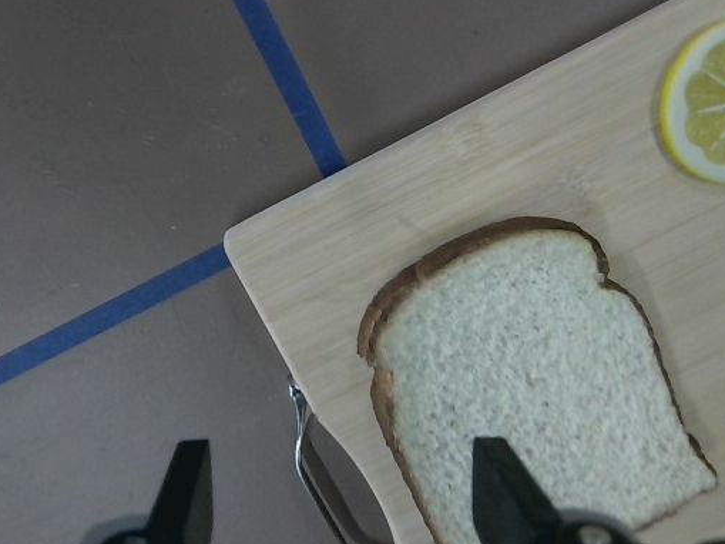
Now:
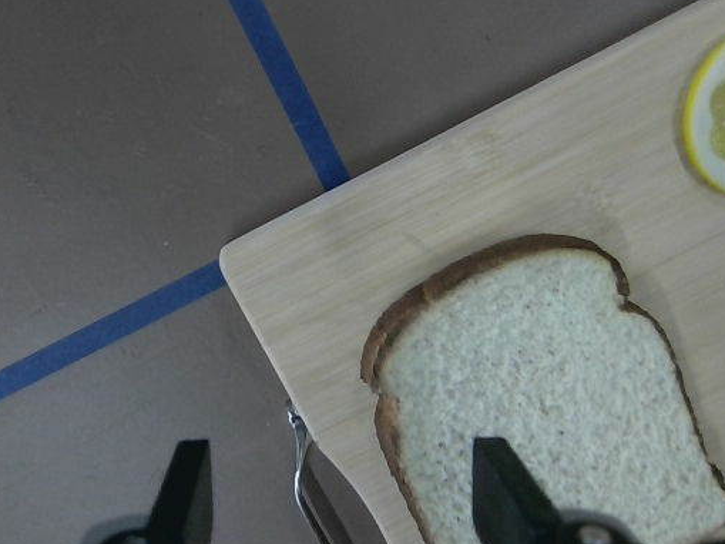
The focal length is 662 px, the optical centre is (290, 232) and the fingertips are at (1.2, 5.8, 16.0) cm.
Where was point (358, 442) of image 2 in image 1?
[355, 414]
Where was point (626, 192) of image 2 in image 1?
[606, 178]
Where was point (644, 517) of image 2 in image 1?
[625, 484]
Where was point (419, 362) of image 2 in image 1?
[412, 337]
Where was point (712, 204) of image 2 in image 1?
[689, 188]
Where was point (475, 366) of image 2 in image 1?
[464, 341]
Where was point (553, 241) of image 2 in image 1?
[537, 223]
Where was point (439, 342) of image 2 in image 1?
[430, 318]
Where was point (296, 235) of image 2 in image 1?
[296, 219]
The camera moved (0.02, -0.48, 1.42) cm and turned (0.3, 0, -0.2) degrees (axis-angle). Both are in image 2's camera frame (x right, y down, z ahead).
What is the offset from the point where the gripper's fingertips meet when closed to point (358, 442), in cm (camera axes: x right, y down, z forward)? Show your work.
Match in image 1: (355, 414)
Lens distortion: small
With the camera's turn undone = (355, 414) rotated by (-0.3, 0, 0.2) degrees = (354, 418)
Parallax in y = 418 - 442 = -24 px
Pixels from centre = 418 - 232 = 186 px
Depth = (focal length * move down - pixels from centre * move ahead) / parallax = (662 * (-0.48) - 186 * 1.42) / (-24) = (-317.76 - 264.12) / (-24) = -581.88 / (-24) = 24.2 cm
Right of the camera = (x - centre x) * depth / focal length = (358 - 290) * 24.2 / 662 = 2.5 cm
Down from the camera = (y - centre y) * depth / focal length = (442 - 232) * 24.2 / 662 = 7.7 cm
From the fingertips = (right, down, depth) - fingertips = (2.5, 7.7, 24.2) - (1.2, 5.8, 16.0) = (1.3, 1.9, 8.2) cm
Between the fingers? no
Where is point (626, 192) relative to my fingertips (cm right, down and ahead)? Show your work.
Match in image 1: (606, 178)
Lens distortion: small
With the camera's turn undone = (606, 178) rotated by (-0.3, 0, 0.2) degrees = (606, 183)
Parallax in x = 606 - 626 = -20 px
Pixels from centre = 606 - 290 = 316 px
Depth = (focal length * move right - pixels from centre * move ahead) / parallax = (662 * 0.02 - 316 * 1.42) / (-20) = (13.24 - 448.72) / (-20) = -435.48 / (-20) = 21.8 cm
Right of the camera = (x - centre x) * depth / focal length = (626 - 290) * 21.8 / 662 = 11.1 cm
Down from the camera = (y - centre y) * depth / focal length = (192 - 232) * 21.8 / 662 = -1.3 cm
From the fingertips = (right, down, depth) - fingertips = (11.1, -1.3, 21.8) - (1.2, 5.8, 16.0) = (9.9, -7.1, 5.8) cm
Between the fingers? no
